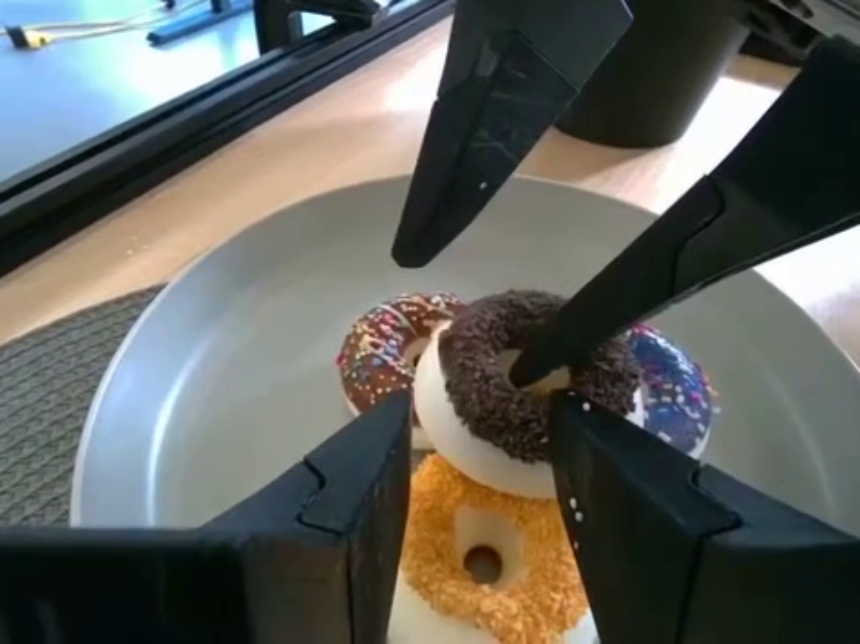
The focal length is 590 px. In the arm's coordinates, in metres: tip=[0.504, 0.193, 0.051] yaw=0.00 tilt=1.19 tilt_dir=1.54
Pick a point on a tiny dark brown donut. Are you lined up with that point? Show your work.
Tiny dark brown donut: at (502, 411)
Where the gripper would land if it went straight down: (473, 441)
Gap right in the picture ≈ 0.005 m
Gap up in the picture ≈ 0.003 m
Picture right, in the arm's axes = (cos(yaw), sin(yaw)) = (cos(0.00), sin(0.00)) = (1.000, 0.000)
Picture up, in the arm's axes = (-sin(yaw), cos(yaw)) = (0.000, 1.000)
Move = gap right * picture right + gap up * picture up = 0.005 * (1.000, 0.000) + 0.003 * (0.000, 1.000) = (0.005, 0.003) m
Target = tip + move = (0.504, 0.193) + (0.005, 0.003) = (0.509, 0.196) m
Length of the move = sqrt(0.005^2 + 0.003^2) = 0.006 m
Lined up (within 0.02 m)? 0.006 < 0.02, so yes
